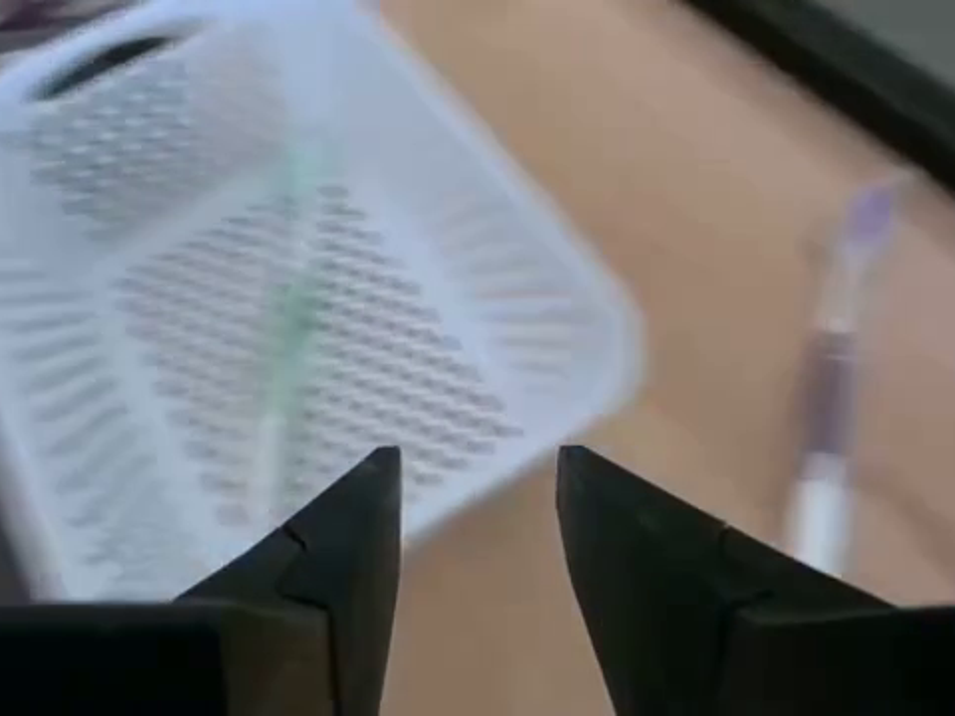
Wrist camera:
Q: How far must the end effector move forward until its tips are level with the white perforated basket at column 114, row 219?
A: Approx. 15.6 cm.
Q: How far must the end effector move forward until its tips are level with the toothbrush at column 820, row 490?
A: Approx. 8.8 cm.
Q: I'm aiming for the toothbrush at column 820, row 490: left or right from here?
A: From what I can see, right.
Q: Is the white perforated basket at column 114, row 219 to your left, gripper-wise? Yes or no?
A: yes
